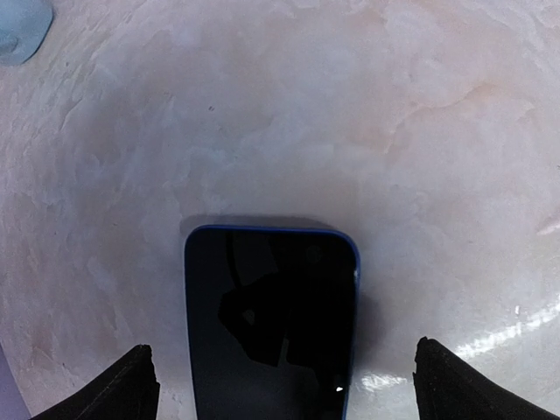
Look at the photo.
Measured from the fingertips, the phone seen at (273, 292) is 1 inch away.
